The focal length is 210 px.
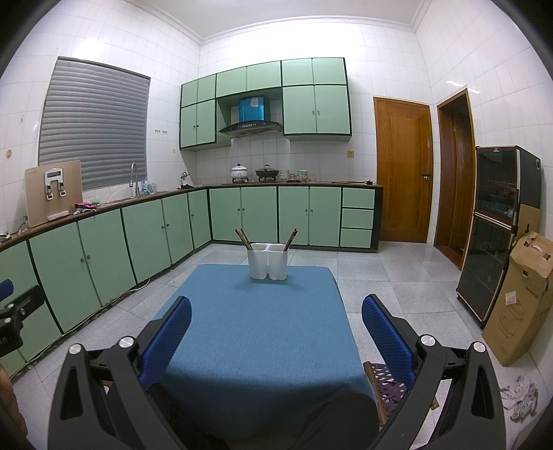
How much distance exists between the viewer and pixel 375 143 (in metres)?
2.440

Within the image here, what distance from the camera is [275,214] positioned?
2509 millimetres

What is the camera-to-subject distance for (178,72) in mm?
2245

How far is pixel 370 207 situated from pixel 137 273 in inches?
96.42

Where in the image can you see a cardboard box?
[519,297]

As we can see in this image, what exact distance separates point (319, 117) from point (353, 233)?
139.6 cm

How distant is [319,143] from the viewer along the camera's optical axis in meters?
2.639

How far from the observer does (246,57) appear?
8.046ft

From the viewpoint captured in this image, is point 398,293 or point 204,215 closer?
point 398,293

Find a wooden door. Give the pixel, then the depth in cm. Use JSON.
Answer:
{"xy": [402, 170], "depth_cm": 244.0}

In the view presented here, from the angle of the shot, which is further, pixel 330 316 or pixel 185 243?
pixel 185 243

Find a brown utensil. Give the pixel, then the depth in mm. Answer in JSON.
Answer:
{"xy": [290, 239], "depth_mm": 720}

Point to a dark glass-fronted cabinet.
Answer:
[497, 235]

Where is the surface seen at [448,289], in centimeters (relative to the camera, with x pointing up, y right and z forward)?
(-48.2, 154.5, 140.2)

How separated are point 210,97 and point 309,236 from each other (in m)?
2.295

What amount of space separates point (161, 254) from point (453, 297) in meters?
2.713

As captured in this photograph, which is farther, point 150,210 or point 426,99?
point 426,99

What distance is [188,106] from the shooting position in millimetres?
2457

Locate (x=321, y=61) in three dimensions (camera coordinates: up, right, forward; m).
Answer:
(2.103, 0.537, 1.881)

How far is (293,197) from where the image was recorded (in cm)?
239.5

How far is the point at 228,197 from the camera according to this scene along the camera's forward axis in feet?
8.530
